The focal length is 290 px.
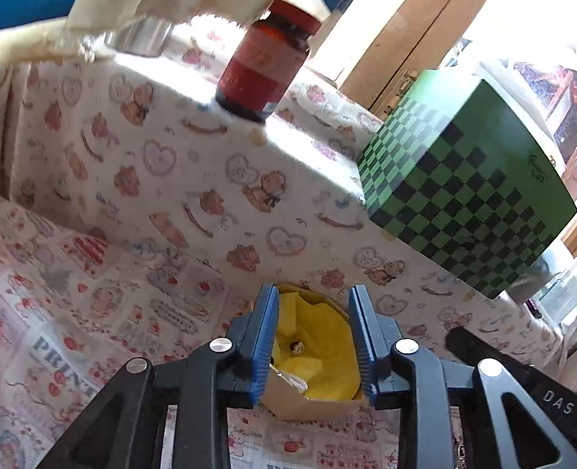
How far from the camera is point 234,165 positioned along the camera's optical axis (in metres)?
0.22

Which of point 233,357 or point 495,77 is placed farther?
point 495,77

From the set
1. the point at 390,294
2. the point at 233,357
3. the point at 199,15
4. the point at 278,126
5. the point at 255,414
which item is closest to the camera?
the point at 233,357

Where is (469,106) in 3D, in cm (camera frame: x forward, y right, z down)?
(14.2, 11.6, -8.2)

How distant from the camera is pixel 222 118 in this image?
200mm

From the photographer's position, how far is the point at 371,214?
20.2 centimetres

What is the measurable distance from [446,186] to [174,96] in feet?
0.71

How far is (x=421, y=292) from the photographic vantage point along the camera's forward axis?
0.27 metres

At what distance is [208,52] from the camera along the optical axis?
10.10 inches

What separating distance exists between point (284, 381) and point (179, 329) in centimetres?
9.6

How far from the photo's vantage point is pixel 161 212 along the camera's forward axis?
0.815ft

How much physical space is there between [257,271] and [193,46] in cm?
25.5

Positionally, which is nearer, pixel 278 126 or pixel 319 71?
pixel 278 126

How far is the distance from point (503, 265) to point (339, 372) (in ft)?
0.59

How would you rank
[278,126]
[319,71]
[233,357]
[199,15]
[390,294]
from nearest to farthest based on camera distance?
[233,357], [199,15], [278,126], [390,294], [319,71]

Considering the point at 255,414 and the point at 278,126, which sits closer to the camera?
the point at 255,414

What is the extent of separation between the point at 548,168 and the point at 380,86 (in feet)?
0.75

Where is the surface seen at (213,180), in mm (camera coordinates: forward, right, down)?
(225, -62, -43)

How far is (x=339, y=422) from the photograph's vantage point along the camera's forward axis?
0.687ft

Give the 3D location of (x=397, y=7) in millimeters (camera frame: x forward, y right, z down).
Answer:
(251, 131, -284)

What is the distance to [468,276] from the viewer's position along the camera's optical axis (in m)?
0.22

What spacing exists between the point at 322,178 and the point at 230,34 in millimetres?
203

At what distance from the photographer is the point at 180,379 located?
7.0cm
